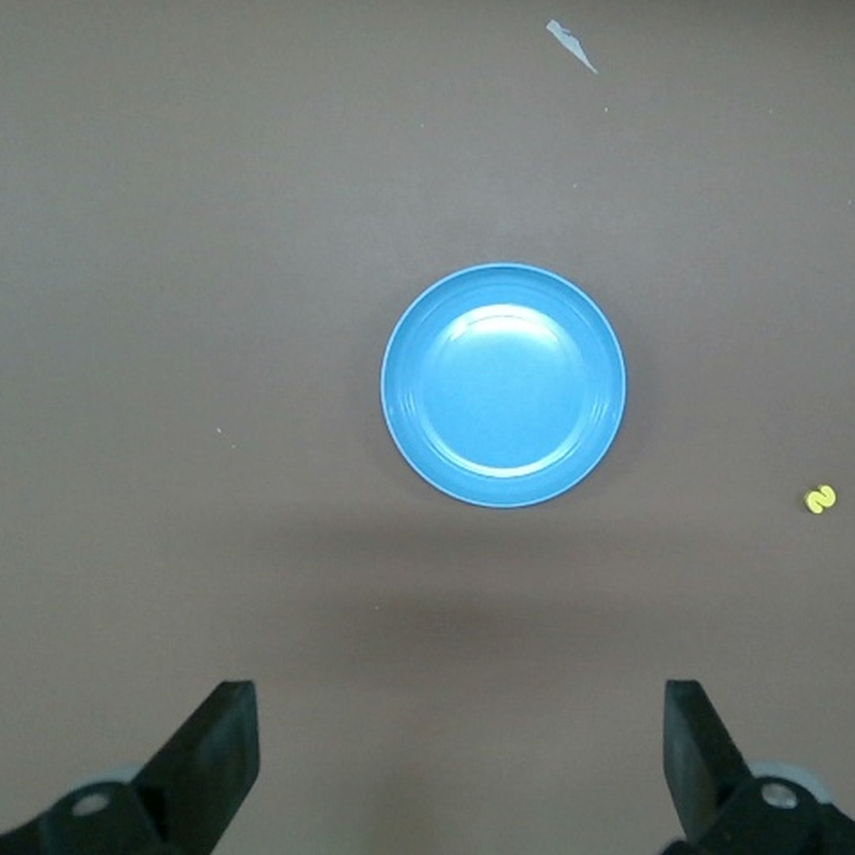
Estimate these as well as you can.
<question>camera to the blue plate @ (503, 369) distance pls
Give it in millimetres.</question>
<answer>I'd say 574 mm.</answer>
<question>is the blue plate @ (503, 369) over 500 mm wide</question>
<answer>No</answer>
